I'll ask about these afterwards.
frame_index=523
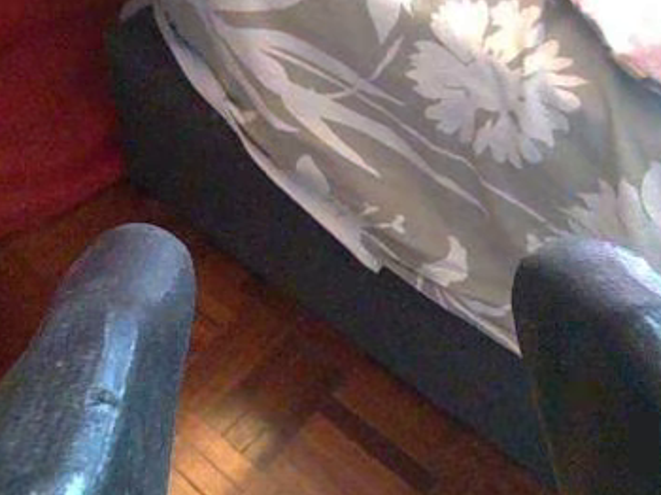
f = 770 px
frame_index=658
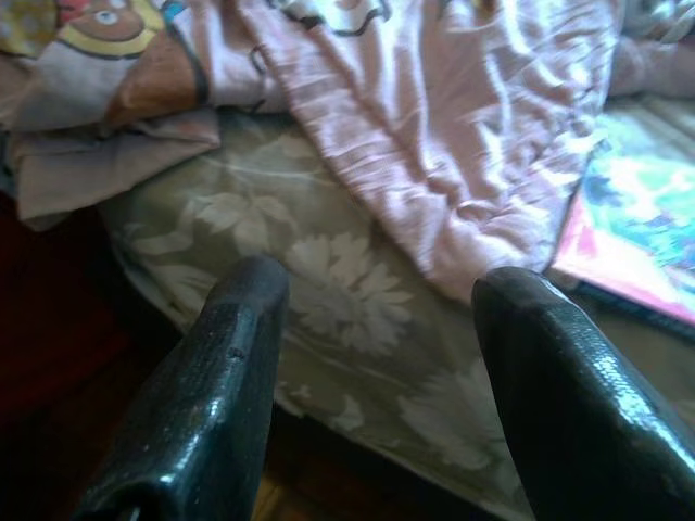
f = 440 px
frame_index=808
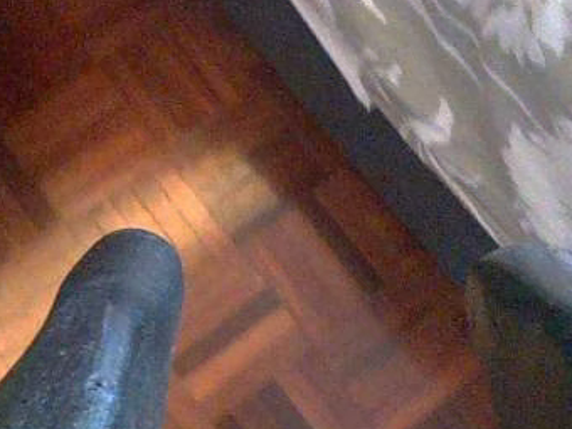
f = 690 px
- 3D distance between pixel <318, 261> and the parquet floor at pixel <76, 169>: 269 mm
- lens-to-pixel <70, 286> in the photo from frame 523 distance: 85 mm
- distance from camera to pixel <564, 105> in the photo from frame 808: 373 mm
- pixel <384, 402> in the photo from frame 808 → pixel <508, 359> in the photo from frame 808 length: 613 mm
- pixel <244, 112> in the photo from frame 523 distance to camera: 587 mm
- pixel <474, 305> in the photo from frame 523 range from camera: 556 mm
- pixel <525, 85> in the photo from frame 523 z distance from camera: 431 mm
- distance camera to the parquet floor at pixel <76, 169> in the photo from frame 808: 708 mm
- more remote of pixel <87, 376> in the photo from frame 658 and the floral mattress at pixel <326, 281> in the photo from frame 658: Pixel <87, 376> in the photo from frame 658
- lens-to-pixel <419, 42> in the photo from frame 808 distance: 446 mm
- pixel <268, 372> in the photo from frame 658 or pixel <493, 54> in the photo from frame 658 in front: Pixel <268, 372> in the photo from frame 658
